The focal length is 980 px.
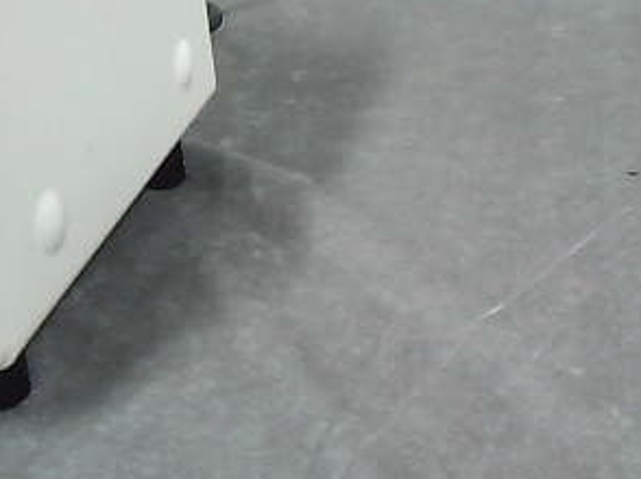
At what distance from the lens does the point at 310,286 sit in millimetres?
370

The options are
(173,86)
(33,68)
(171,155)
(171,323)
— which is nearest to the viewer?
(33,68)

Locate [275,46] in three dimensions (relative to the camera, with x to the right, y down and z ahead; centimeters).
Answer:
(-2.4, -10.9, 57.8)

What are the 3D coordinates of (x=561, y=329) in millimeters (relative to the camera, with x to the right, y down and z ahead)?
(85, 32, 339)

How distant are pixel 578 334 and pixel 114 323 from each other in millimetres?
163

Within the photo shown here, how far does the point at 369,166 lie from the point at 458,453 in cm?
19.1

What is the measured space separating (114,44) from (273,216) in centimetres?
10.4

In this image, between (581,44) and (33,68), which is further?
(581,44)

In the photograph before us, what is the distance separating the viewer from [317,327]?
34.8 centimetres

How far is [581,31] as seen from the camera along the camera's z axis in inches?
23.40

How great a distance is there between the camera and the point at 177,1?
0.392 metres

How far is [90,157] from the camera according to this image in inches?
12.91

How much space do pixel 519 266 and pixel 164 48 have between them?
0.510ft

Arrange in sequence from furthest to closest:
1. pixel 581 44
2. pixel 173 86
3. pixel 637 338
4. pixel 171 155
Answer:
1. pixel 581 44
2. pixel 171 155
3. pixel 173 86
4. pixel 637 338

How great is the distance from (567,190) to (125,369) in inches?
8.06

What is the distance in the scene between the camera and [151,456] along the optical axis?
297mm

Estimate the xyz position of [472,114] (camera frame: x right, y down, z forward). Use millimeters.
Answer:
(76, -63, 495)

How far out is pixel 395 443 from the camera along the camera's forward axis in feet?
0.967

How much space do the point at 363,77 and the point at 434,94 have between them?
0.044 metres

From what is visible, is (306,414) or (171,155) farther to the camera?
(171,155)

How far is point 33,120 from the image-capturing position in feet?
0.957

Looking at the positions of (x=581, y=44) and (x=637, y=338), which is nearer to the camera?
(x=637, y=338)

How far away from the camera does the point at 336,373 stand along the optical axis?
32.6 centimetres
